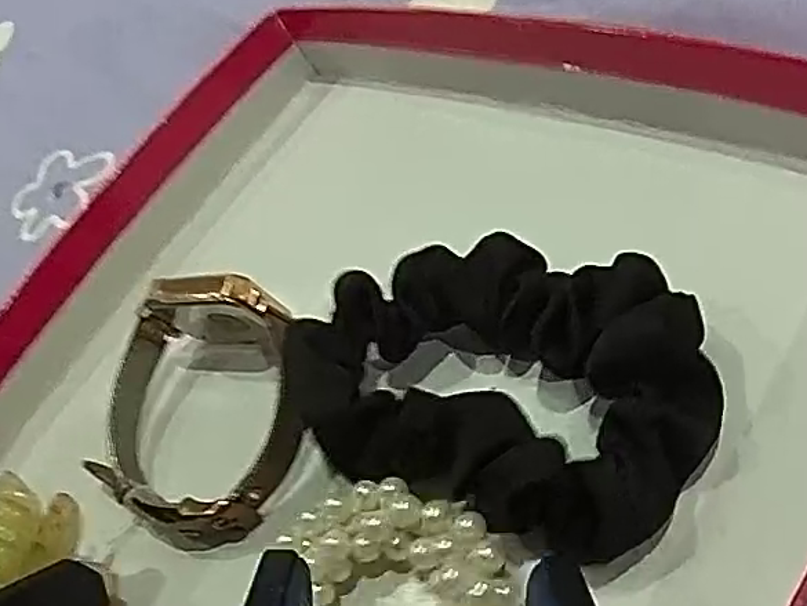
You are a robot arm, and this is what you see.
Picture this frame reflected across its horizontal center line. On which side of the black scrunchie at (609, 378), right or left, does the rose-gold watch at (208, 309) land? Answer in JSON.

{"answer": "left"}

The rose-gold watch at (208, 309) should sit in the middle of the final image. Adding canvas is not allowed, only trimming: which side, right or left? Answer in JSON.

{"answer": "right"}

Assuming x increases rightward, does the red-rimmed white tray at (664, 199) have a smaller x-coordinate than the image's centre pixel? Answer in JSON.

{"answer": "no"}

